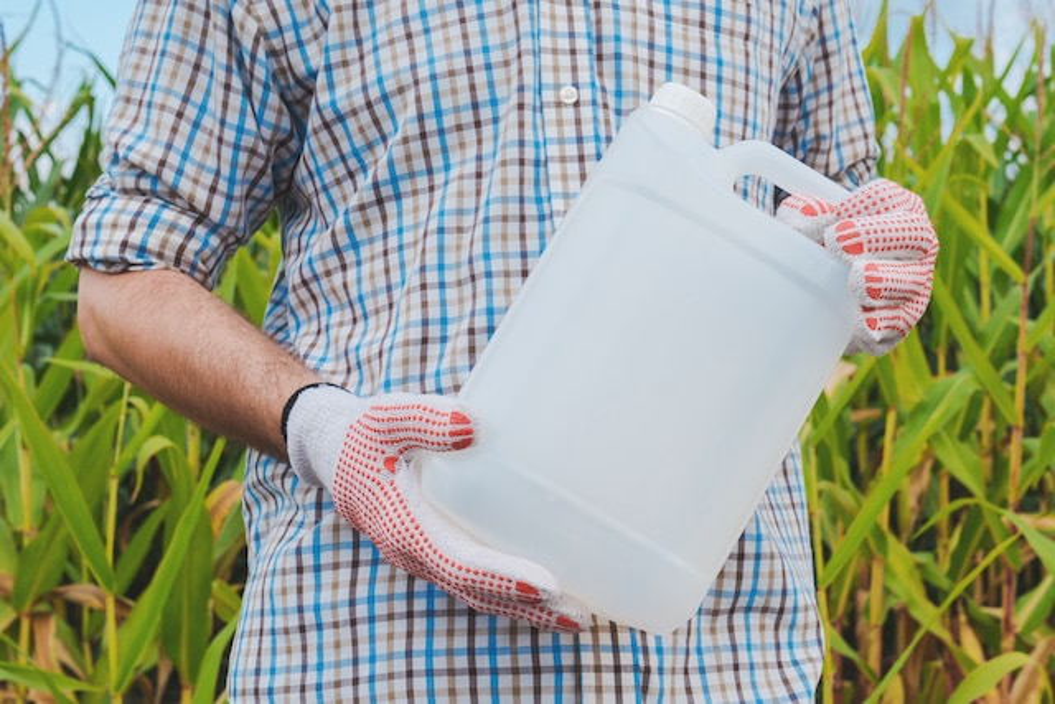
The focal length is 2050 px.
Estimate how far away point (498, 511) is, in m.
1.11
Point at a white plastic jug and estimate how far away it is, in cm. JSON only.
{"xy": [651, 371], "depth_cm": 110.8}
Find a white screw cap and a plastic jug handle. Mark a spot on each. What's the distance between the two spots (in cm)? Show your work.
White screw cap: pixel (686, 106), depth ≈ 114.6 cm
Plastic jug handle: pixel (775, 170), depth ≈ 121.3 cm
Difference in the image plane ≈ 6.5 cm
Depth difference = 121.3 - 114.6 = 6.7 cm
Straight-line distance = √(difference in the image plane² + depth difference²) = √(6.5² + 6.7²) = 9.3 cm
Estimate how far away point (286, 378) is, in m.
1.28
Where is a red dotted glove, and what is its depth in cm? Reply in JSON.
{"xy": [401, 506], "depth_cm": 113.7}
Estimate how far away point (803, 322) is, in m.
1.15
